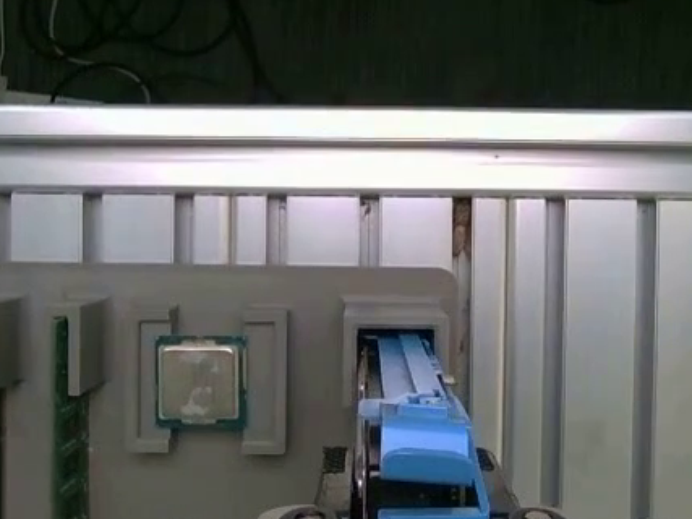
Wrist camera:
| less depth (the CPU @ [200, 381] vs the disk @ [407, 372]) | the disk |
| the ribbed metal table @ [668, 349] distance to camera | 10.9 inches |
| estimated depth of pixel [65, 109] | 11.0 inches |
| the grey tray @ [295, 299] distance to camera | 10.7 inches |
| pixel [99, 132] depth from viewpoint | 10.9 inches |
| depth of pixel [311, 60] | 42.9 inches |
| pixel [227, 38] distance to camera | 43.1 inches |
